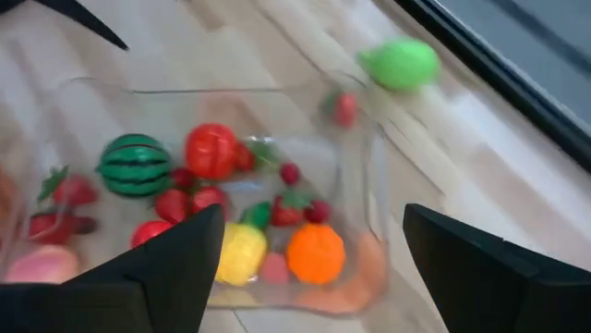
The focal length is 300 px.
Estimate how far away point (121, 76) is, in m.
0.359
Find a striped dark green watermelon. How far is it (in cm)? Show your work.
Location: (134, 167)
Opposite edges: (134, 134), (134, 196)
Size in pixels = 196 - 134 = 62 px
True size ≈ 5.8 cm
Distance from the camera = focal length × true size / size in pixels = 300 × 5.8 / 62 = 28.1 cm
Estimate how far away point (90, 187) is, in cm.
31.5
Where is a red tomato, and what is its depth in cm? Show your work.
Location: (210, 146)
Opposite edges: (208, 179), (212, 124)
Size in pixels = √((212 - 208)² + (179 - 124)²) = 55 px
True size ≈ 5.1 cm
Distance from the camera = focal length × true size / size in pixels = 300 × 5.1 / 55 = 27.8 cm
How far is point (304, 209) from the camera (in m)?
0.278
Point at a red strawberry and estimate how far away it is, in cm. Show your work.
Location: (171, 206)
Opposite edges: (155, 203), (187, 207)
Size in pixels = √((187 - 155)² + (207 - 203)²) = 32 px
True size ≈ 3.1 cm
Distance from the camera = focal length × true size / size in pixels = 300 × 3.1 / 32 = 29.1 cm
